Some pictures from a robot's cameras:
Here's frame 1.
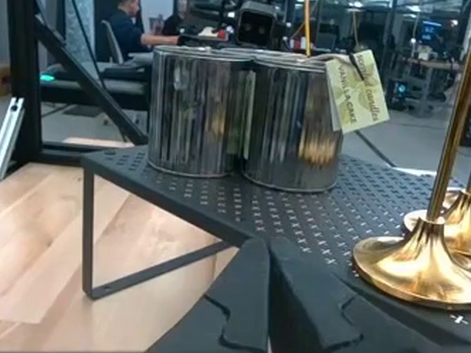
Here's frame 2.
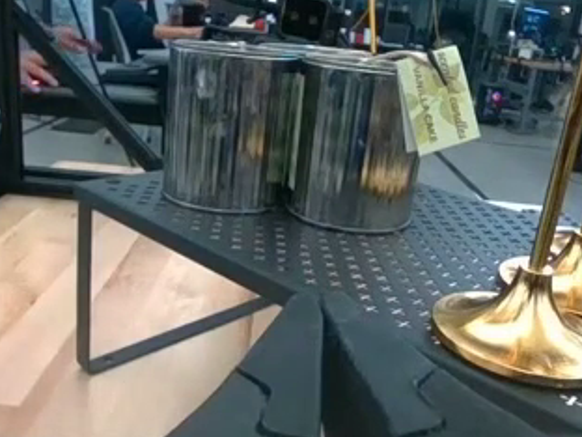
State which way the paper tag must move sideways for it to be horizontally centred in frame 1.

left

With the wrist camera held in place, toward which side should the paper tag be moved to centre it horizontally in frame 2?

left

